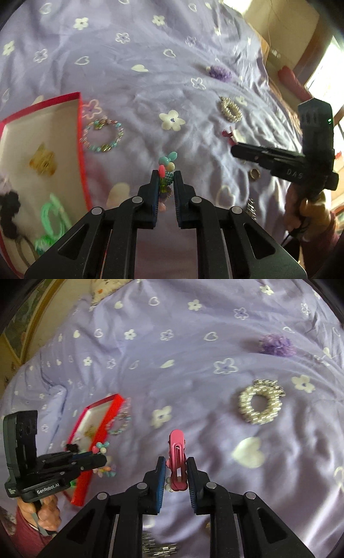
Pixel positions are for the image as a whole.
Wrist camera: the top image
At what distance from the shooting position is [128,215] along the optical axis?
64 millimetres

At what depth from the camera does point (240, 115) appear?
267 millimetres

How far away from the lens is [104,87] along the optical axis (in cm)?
21.7

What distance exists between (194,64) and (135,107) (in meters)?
0.27

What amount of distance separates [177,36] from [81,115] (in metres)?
0.40

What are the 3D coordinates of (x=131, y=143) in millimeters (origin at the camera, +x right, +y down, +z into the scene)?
(-49, 4, 182)

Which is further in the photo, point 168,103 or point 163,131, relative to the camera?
point 168,103

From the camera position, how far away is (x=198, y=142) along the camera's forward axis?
0.681ft

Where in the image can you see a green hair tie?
(52, 219)

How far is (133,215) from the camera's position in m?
0.07

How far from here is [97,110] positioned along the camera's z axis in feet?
0.65

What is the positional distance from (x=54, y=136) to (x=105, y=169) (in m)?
0.11

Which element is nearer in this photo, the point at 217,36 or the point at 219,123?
the point at 219,123

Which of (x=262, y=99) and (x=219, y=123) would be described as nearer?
(x=219, y=123)

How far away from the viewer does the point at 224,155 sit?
8.16 inches

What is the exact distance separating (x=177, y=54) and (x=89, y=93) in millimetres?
288

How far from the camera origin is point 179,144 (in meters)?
0.20

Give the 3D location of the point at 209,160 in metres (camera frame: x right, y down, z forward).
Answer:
(0.067, 0.030, 0.194)
